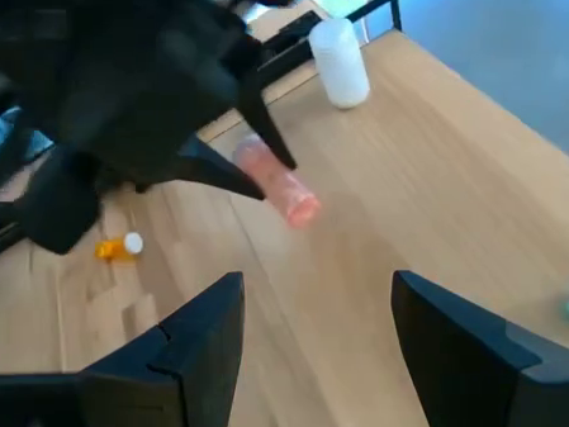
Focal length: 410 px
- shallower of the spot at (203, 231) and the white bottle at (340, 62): The white bottle at (340, 62).
